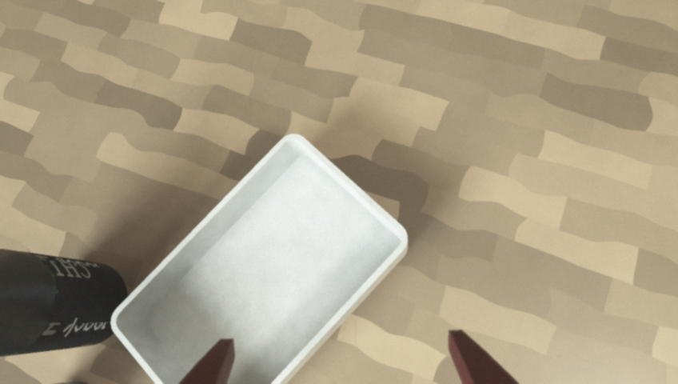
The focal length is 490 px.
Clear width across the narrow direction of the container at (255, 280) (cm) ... 8.5
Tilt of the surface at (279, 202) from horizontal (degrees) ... 0
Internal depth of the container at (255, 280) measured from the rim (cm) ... 3.1
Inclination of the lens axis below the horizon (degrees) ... 74
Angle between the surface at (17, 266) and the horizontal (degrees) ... 60
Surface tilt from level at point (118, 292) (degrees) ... 90
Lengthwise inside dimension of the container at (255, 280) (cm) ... 14.0
